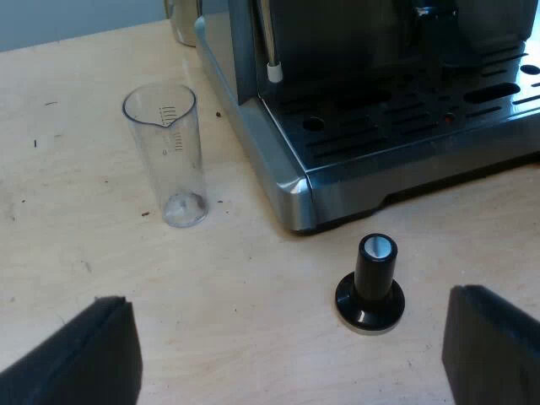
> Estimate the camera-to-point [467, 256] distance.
Approximately 40.4 cm
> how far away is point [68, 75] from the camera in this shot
Approximately 60.0 cm
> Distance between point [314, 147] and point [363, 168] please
Approximately 4.4 cm
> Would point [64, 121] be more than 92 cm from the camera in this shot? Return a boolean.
False
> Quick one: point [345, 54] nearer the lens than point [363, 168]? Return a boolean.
False
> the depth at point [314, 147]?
Approximately 41.4 cm
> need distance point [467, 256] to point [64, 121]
Approximately 41.7 cm
